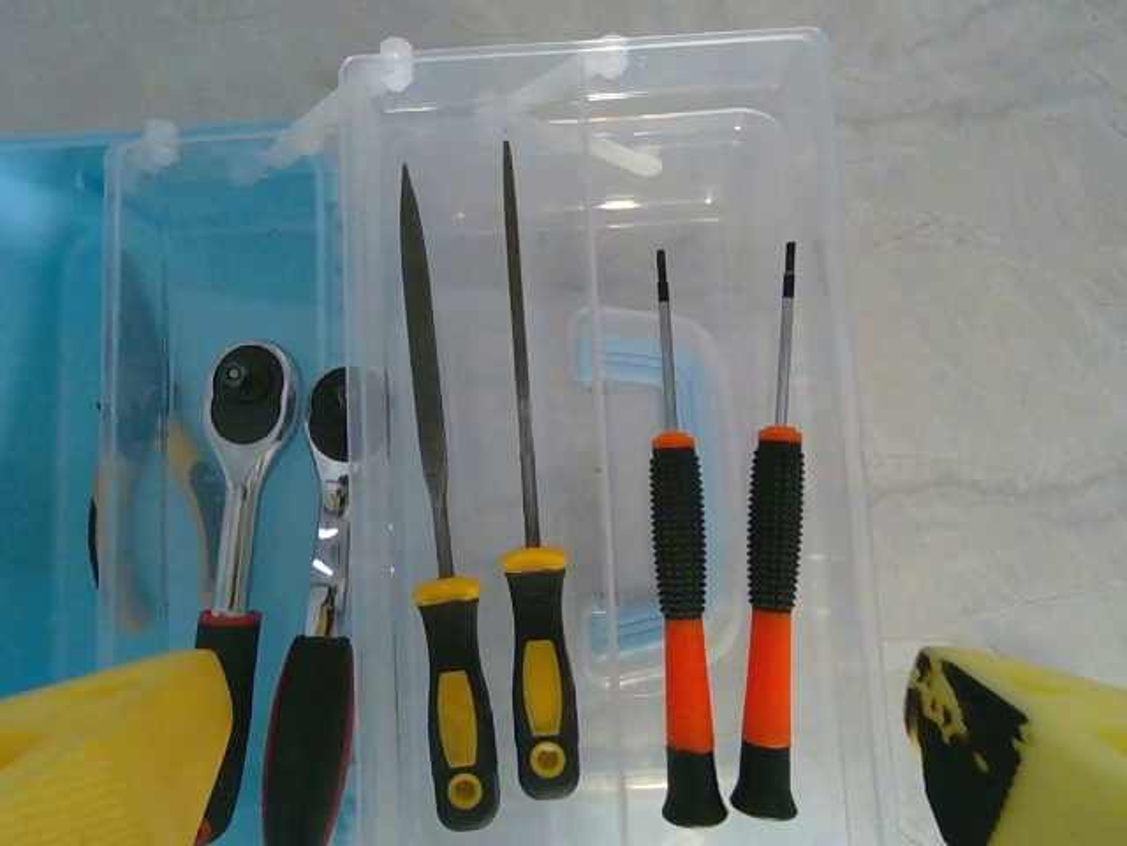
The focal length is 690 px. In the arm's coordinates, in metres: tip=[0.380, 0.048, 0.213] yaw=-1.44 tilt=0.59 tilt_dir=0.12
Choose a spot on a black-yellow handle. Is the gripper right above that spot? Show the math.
Black-yellow handle: at (546, 721)
Where the gripper would land: (563, 608)
Gap right in the picture ~ -0.005 m
Gap up in the picture ~ -0.027 m
Picture right, in the arm's axes = (cos(yaw), sin(yaw)) = (cos(-1.44), sin(-1.44)) = (0.130, -0.991)
Picture up, in the arm's axes = (-sin(yaw), cos(yaw)) = (0.991, 0.130)
Move = gap right * picture right + gap up * picture up = -0.005 * (0.130, -0.991) + (-0.027) * (0.991, 0.130) = (-0.027, 0.001) m
Target = tip + move = (0.380, 0.048) + (-0.027, 0.001) = (0.353, 0.049) m
Length of the move = sqrt((-0.027)**2 + 0.001**2) = 0.027 m
Lined up (within 0.02 m)? 0.027 >= 0.02, so no
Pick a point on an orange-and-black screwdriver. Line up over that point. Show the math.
Orange-and-black screwdriver: at (761, 794)
Where the gripper would land: (563, 608)
Gap right in the picture ~ 0.047 m
Gap up in the picture ~ -0.044 m
Picture right, in the arm's axes = (cos(yaw), sin(yaw)) = (cos(-1.44), sin(-1.44)) = (0.130, -0.991)
Picture up, in the arm's axes = (-sin(yaw), cos(yaw)) = (0.991, 0.130)
Move = gap right * picture right + gap up * picture up = 0.047 * (0.130, -0.991) + (-0.044) * (0.991, 0.130) = (-0.037, -0.052) m
Target = tip + move = (0.380, 0.048) + (-0.037, -0.052) = (0.343, -0.004) m
Length of the move = sqrt((-0.037)**2 + (-0.052)**2) = 0.064 m
Lined up before the move (within 0.02 m)? 0.064 >= 0.02, so no
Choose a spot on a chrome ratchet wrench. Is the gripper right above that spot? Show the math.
Chrome ratchet wrench: at (252, 388)
Where the gripper would land: (563, 608)
Gap right in the picture ~ -0.095 m
Gap up in the picture ~ 0.063 m
Picture right, in the arm's axes = (cos(yaw), sin(yaw)) = (cos(-1.44), sin(-1.44)) = (0.130, -0.991)
Picture up, in the arm's axes = (-sin(yaw), cos(yaw)) = (0.991, 0.130)
Move = gap right * picture right + gap up * picture up = -0.095 * (0.130, -0.991) + 0.063 * (0.991, 0.130) = (0.050, 0.102) m
Target = tip + move = (0.380, 0.048) + (0.050, 0.102) = (0.430, 0.150) m
Length of the move = sqrt(0.050**2 + 0.102**2) = 0.114 m
Lined up (within 0.02 m)? 0.114 >= 0.02, so no
